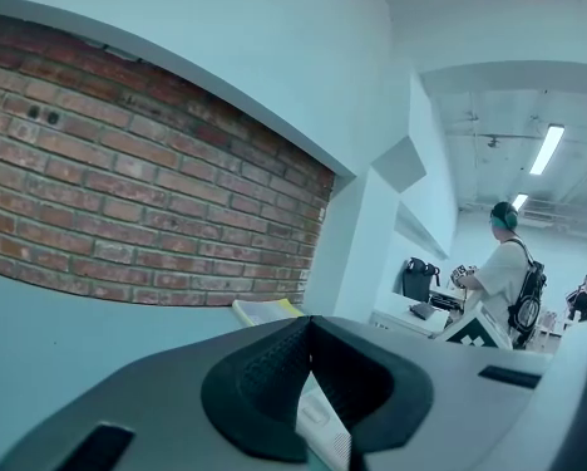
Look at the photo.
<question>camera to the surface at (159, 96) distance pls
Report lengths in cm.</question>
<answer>40.3 centimetres</answer>
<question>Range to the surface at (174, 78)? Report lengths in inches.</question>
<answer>16.1 inches</answer>
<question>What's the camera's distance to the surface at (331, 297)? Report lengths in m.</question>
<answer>0.815 metres</answer>
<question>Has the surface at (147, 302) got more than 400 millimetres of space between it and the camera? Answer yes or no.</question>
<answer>Yes</answer>
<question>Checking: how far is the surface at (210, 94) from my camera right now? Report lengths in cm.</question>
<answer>48.8 centimetres</answer>
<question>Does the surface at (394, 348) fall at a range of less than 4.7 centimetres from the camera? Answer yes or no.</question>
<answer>No</answer>
